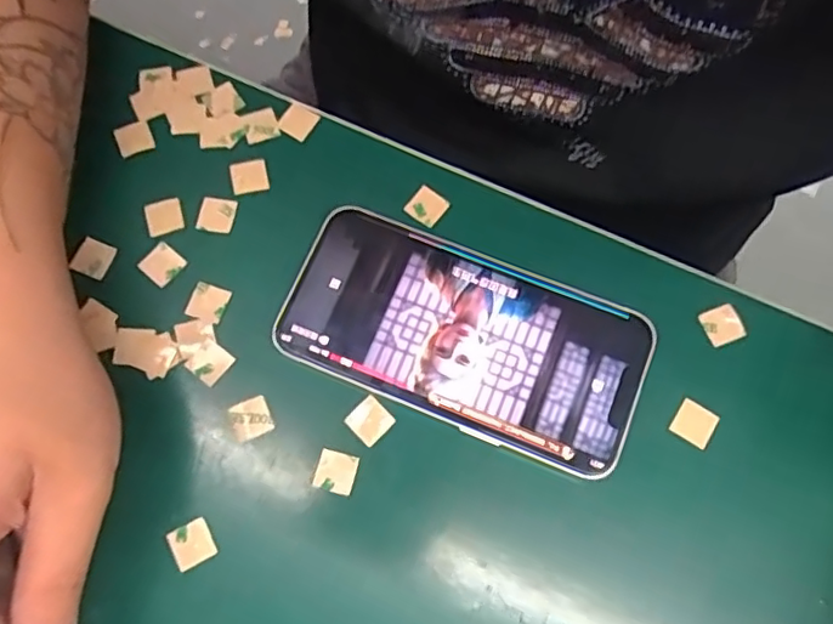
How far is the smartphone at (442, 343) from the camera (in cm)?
28.2
